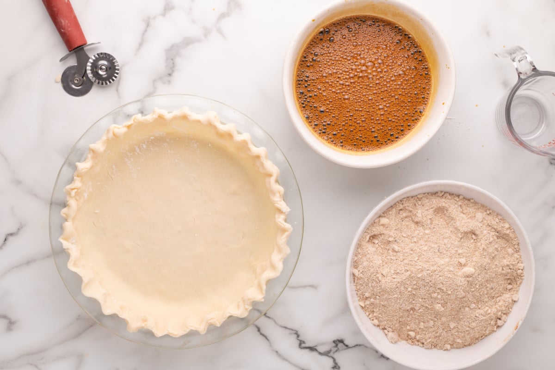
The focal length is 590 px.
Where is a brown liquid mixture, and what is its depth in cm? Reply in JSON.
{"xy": [362, 83], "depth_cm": 60.0}
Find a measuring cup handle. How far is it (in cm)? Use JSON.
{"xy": [519, 60], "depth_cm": 61.2}
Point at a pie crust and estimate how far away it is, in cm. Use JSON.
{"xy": [175, 222], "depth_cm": 60.6}
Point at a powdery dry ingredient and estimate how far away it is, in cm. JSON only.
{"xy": [437, 270], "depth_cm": 60.5}
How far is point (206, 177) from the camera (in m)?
0.607
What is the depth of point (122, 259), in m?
0.607
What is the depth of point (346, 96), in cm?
60.1
